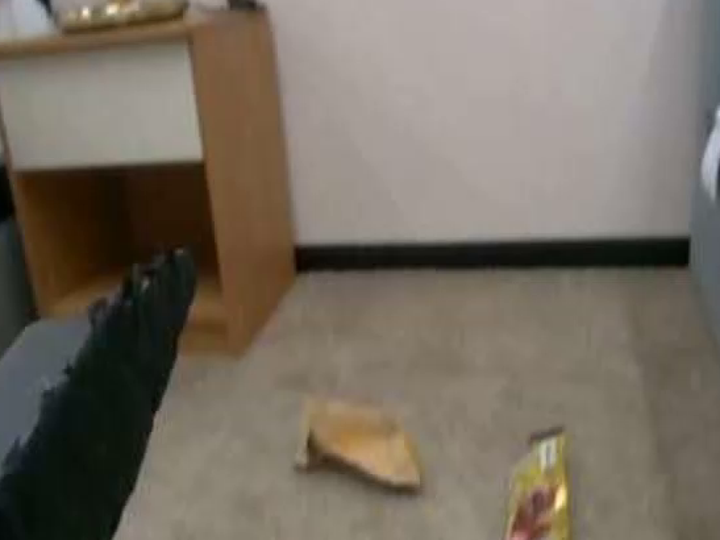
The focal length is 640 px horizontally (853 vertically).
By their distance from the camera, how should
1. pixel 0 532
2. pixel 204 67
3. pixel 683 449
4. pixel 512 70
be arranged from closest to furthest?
pixel 0 532, pixel 683 449, pixel 204 67, pixel 512 70

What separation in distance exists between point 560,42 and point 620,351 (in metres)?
0.464

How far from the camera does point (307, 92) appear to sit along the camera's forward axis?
53.87 inches

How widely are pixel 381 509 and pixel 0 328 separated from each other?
81.7 cm

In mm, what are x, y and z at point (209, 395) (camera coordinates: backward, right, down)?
(-1082, -246, 157)

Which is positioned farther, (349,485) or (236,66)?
(236,66)

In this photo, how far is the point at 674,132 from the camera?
3.912 feet

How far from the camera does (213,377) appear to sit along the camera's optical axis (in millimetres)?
1128

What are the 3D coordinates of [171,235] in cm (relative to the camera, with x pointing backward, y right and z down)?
(-145.7, -41.5, -5.8)

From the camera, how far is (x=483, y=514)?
0.780 m

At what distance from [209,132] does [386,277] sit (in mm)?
460

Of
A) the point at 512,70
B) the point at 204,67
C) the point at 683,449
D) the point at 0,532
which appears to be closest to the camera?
the point at 0,532

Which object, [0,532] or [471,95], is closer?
[0,532]

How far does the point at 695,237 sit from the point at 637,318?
17.0 centimetres

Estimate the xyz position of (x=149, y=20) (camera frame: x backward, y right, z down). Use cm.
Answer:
(-113.5, -36.1, -32.4)

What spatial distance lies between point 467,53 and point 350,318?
45.6 cm

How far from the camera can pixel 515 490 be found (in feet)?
2.607

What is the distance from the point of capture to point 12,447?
0.075 m

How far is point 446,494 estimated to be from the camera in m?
0.819

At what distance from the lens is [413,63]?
129.2cm

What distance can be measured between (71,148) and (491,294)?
0.787 m

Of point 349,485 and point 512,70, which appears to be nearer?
point 349,485

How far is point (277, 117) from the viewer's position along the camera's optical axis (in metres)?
1.355
